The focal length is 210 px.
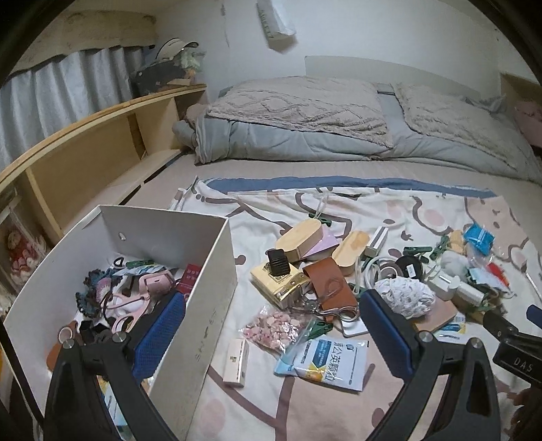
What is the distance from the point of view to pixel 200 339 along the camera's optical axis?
6.78 inches

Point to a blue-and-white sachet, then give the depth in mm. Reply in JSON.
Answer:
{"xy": [324, 360], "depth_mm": 183}

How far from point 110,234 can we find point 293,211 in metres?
0.361

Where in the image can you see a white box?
(190, 305)

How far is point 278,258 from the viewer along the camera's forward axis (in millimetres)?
275

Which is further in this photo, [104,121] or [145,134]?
[145,134]

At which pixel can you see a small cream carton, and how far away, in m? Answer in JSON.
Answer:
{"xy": [236, 362], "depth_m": 0.184}

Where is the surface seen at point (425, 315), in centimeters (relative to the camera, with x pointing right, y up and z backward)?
(19.7, -11.7, -19.4)

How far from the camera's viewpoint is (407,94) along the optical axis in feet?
2.215

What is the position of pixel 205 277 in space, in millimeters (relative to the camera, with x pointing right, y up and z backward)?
(-60, -52, -182)

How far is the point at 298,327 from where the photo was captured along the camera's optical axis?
0.712 feet

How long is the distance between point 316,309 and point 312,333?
0.103ft

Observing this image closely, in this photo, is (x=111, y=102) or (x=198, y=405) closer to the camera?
(x=198, y=405)

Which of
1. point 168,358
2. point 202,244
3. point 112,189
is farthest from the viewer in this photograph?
point 112,189

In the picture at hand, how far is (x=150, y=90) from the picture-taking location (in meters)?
0.816

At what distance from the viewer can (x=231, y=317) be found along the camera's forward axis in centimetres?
25.5

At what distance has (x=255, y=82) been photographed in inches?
31.78

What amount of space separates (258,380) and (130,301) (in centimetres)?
19.9

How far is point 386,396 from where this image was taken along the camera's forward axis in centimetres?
13.8

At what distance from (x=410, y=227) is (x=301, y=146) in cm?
45.3
